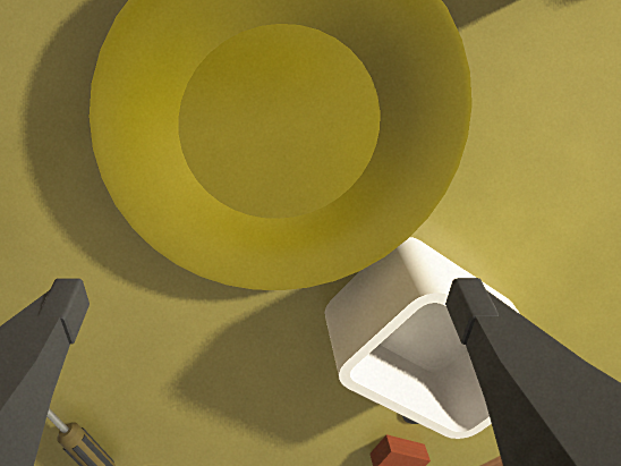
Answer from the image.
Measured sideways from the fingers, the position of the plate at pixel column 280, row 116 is 0.7 cm to the right.
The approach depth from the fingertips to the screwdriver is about 8.1 cm.
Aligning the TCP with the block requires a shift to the right.
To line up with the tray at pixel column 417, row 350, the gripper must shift right.
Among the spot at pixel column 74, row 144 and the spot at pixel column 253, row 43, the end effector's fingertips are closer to the spot at pixel column 253, row 43.
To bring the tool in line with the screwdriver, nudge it left.
